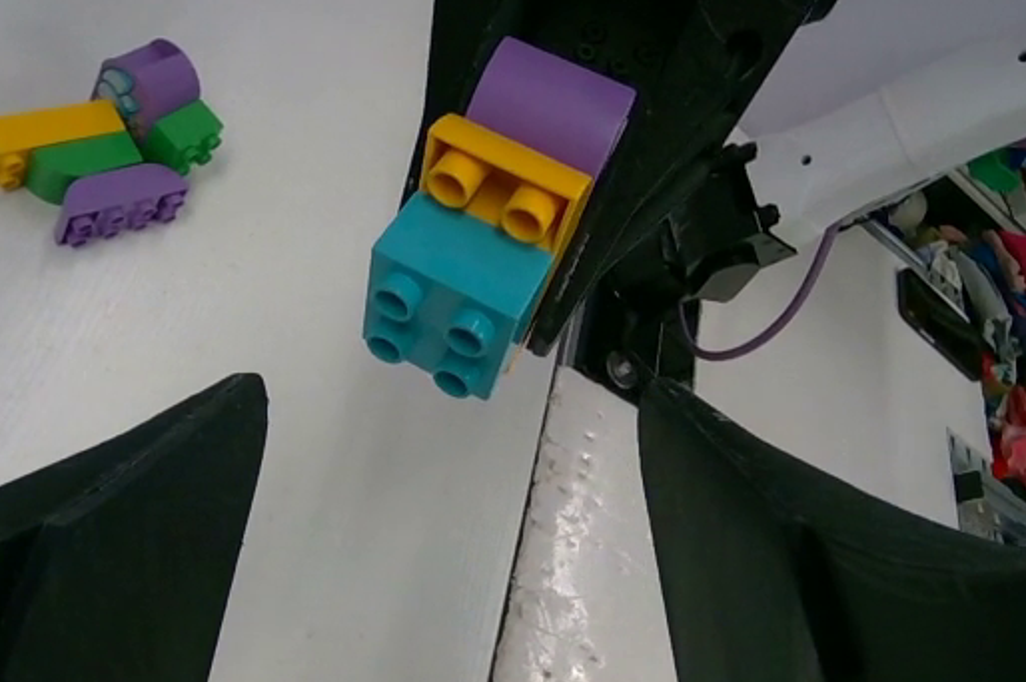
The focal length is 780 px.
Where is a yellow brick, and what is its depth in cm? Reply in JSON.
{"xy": [512, 186], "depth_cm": 15.0}
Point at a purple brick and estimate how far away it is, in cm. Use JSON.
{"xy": [537, 100], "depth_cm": 16.4}
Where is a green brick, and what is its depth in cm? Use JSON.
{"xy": [58, 166], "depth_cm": 36.7}
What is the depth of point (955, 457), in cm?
82.5
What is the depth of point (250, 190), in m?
0.458
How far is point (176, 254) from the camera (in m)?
0.417
